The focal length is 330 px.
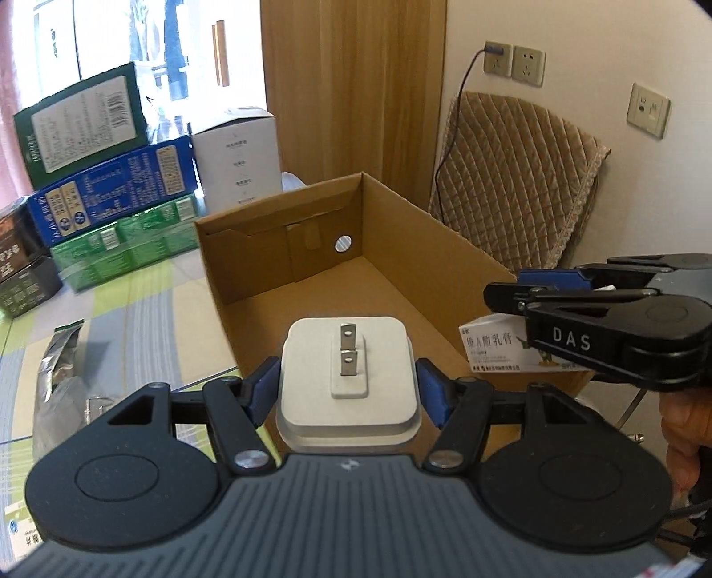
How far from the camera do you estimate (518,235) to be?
0.68 metres

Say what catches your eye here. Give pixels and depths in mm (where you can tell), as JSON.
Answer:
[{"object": "open cardboard box", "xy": [356, 294], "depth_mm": 419}, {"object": "quilted chair", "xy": [521, 178], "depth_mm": 631}, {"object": "checked tablecloth", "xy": [134, 311], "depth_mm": 394}, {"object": "silver foil pouch", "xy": [62, 356]}, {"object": "white plug adapter", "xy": [312, 356], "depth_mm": 136}]

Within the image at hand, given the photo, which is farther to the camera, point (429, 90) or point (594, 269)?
point (429, 90)

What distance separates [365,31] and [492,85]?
328mm

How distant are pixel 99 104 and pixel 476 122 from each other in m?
0.75

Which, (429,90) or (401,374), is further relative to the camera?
(429,90)

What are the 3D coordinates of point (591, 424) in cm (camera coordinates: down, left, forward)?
(3.7, -6.3, 6.4)

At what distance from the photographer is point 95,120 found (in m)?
0.30

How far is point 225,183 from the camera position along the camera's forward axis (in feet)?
1.56

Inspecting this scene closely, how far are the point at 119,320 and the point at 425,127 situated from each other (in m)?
0.85

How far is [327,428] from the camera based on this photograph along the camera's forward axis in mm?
112

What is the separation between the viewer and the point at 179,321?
385 mm

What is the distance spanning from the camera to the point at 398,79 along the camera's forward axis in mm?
708

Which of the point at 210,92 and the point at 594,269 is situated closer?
the point at 594,269

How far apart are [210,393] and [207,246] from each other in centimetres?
28.3

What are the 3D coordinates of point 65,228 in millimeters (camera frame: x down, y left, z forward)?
(-82, 424, 356)

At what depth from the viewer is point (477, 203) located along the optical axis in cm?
76.0

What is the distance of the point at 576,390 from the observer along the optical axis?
16.8 cm
